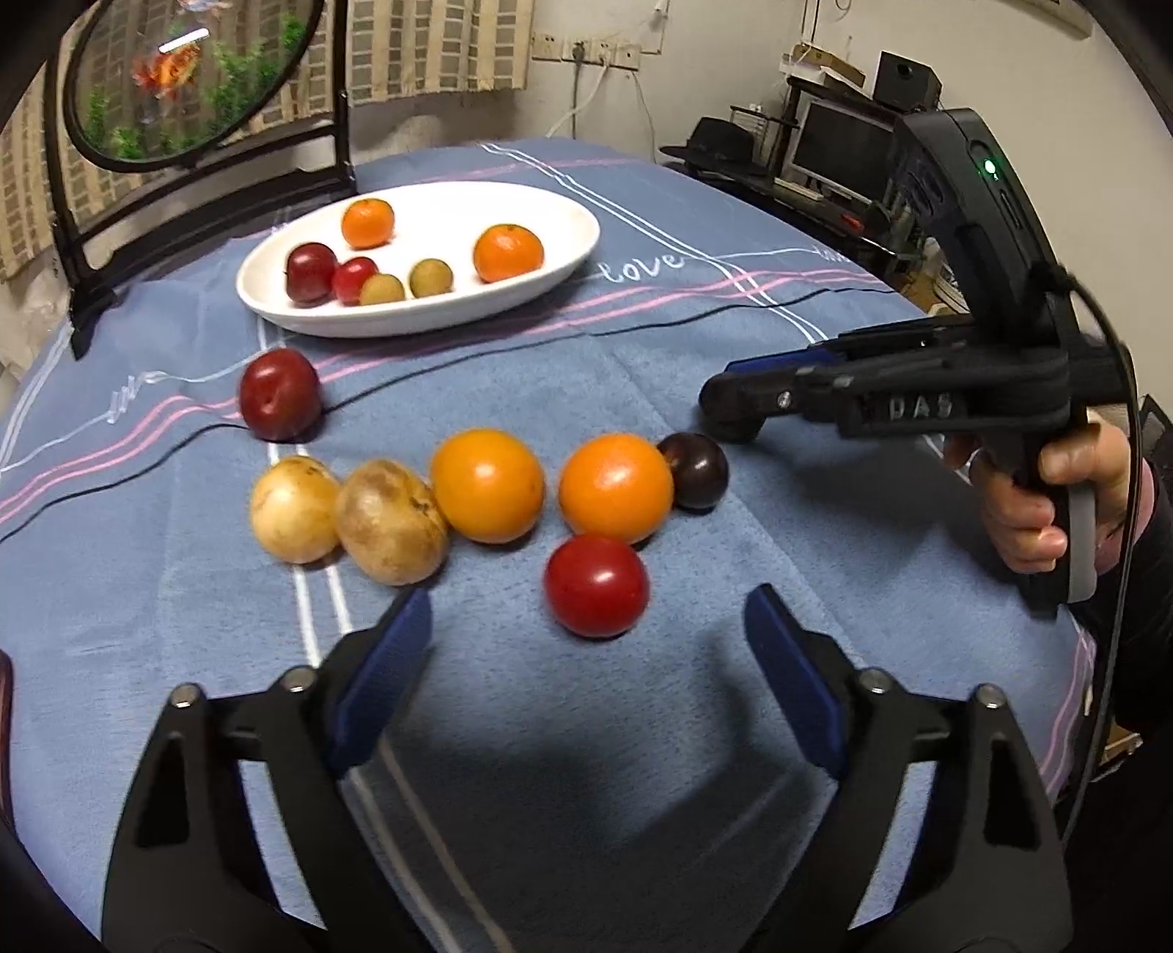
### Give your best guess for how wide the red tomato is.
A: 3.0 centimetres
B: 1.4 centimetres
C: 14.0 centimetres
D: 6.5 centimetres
A

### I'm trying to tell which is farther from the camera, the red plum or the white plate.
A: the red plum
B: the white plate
B

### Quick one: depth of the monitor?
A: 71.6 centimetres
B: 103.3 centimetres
B

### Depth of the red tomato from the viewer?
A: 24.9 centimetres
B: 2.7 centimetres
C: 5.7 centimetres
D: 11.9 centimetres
D

